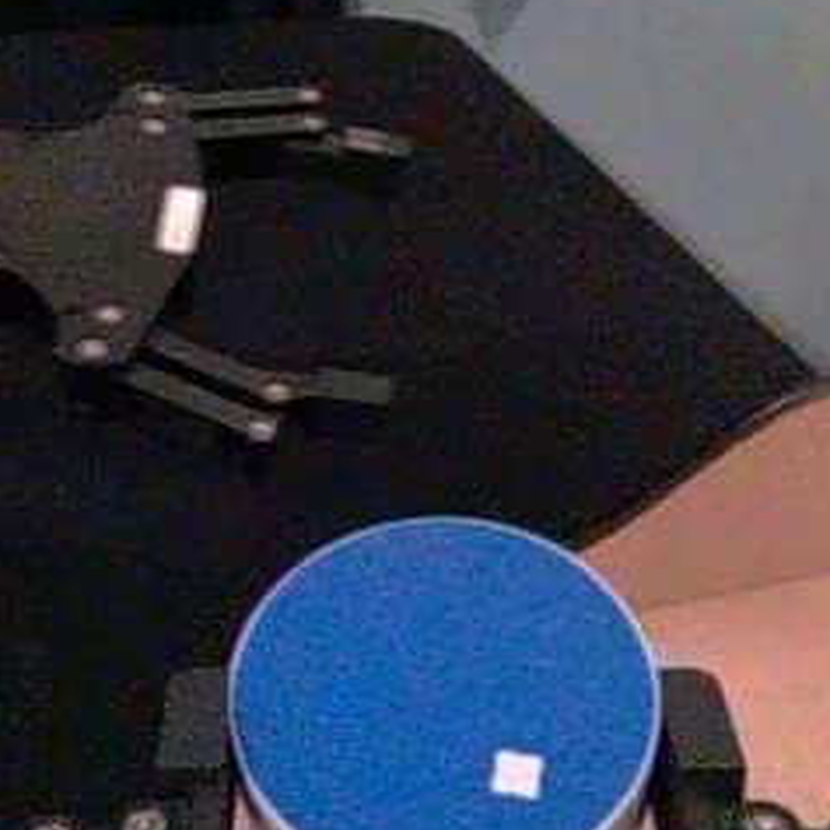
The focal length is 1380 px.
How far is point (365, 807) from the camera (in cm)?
14.1
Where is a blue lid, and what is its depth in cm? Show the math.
Position in the image: (446, 691)
Endpoints: (232, 702), (656, 702)
Apparent size = 656 - 232 = 424 px
Physical size ~ 4.5 cm
Depth = focal length * physical size / apparent size = 1380 * 4.5 / 424 = 14.6 cm
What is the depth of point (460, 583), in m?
0.156
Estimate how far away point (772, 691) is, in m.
0.285
